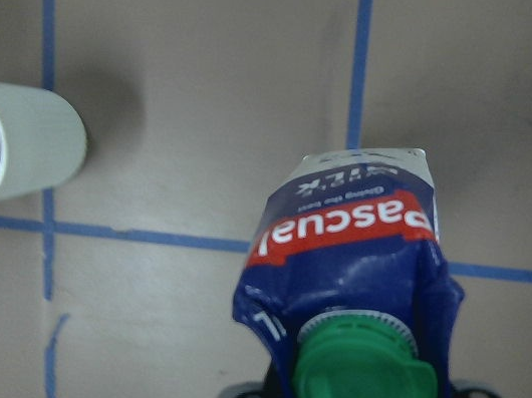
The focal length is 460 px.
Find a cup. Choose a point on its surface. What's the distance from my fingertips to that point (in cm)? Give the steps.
Where the fingertips would meet: at (346, 362), depth ≈ 16.0 cm
Cup: at (35, 130), depth ≈ 30.8 cm
Ahead = object depth - fingertip depth = 30.8 - 16.0 = 14.8 cm
Right of the fingertips ≈ -19.7 cm
Down from the fingertips ≈ -9.8 cm
Straight-line distance = sqrt(ahead^2 + right^2 + down^2) = sqrt(14.8^2 + (-19.7)^2 + (-9.8)^2) = 26.5 cm
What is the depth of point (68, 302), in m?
0.393
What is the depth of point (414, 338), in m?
0.118
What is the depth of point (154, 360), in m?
0.394
